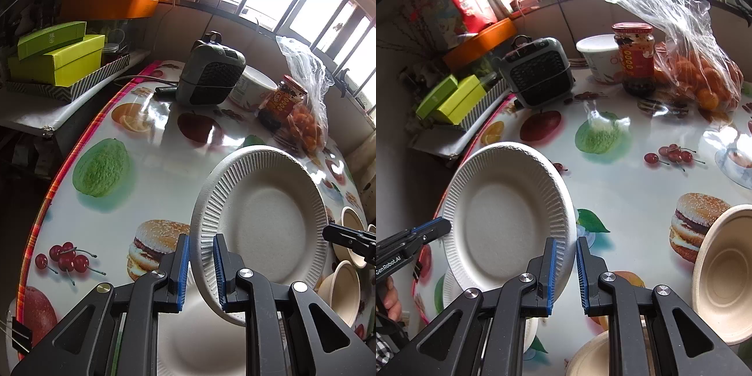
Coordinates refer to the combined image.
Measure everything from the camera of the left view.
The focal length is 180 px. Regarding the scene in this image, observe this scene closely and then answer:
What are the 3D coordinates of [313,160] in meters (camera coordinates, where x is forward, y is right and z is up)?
(0.385, 0.331, 0.077)

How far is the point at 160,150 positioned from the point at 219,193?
0.141 meters

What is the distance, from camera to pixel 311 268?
14.1cm

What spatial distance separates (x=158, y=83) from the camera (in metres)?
0.343

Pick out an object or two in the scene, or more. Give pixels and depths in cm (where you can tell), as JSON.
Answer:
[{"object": "white ridged paper plate", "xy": [266, 222], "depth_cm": 15.4}, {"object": "binder clip", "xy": [18, 332]}, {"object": "red-labelled jar", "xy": [283, 100], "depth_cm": 31.3}, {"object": "small grey heater", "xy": [209, 75], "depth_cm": 25.1}, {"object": "fruit-print table", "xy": [148, 180], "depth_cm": 21.8}]

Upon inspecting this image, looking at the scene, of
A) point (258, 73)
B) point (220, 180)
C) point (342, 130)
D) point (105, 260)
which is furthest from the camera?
point (342, 130)

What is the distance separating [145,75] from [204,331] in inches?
19.62

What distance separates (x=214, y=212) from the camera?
5.23 inches

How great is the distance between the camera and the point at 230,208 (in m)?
0.143

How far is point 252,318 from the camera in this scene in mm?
48

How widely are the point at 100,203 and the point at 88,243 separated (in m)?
0.049

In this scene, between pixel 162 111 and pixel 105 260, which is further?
pixel 162 111

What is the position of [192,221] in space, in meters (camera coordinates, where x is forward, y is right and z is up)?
(0.125, 0.003, -0.024)

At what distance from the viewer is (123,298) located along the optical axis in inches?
2.53

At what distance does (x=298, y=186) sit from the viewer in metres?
0.172

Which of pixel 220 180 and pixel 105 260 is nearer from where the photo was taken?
pixel 220 180

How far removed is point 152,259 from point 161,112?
238mm

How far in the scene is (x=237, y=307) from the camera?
6.3 centimetres
